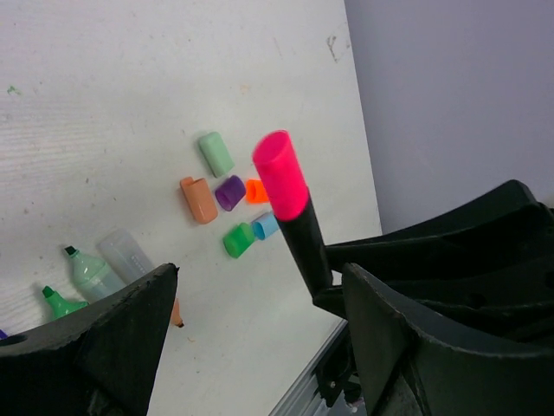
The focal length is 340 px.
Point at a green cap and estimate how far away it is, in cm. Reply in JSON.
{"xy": [239, 238], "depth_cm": 35.2}
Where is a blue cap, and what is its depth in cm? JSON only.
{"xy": [264, 225], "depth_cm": 38.2}
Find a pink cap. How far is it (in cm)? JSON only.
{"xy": [273, 156], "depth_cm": 13.8}
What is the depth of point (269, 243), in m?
0.415
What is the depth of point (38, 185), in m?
0.220
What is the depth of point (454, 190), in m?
0.670
